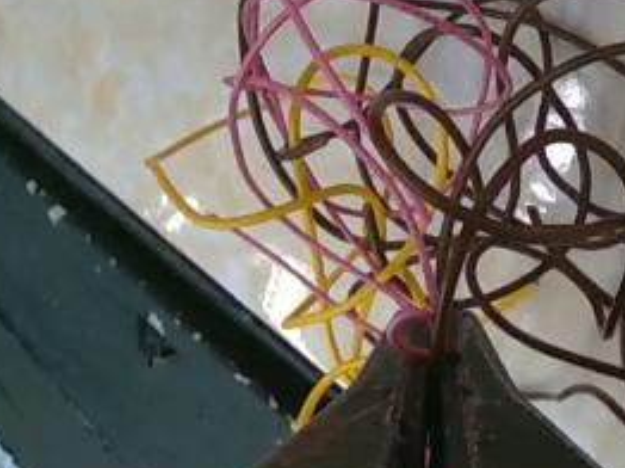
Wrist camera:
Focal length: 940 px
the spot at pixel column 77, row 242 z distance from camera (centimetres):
33.7
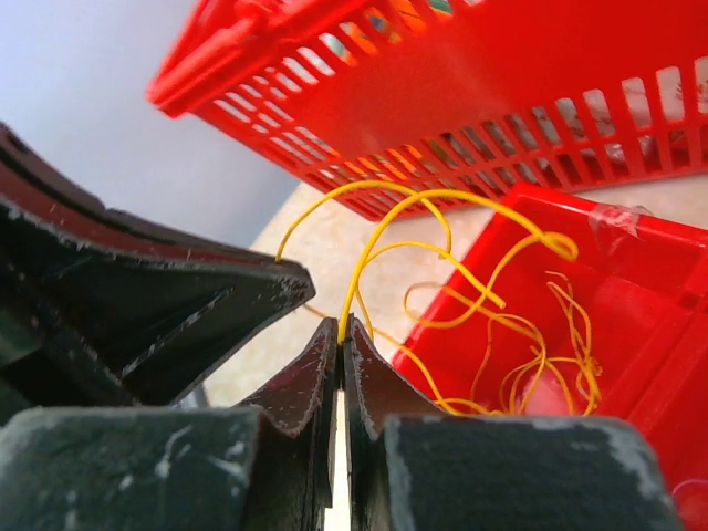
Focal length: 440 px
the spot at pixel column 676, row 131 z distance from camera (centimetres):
24.6
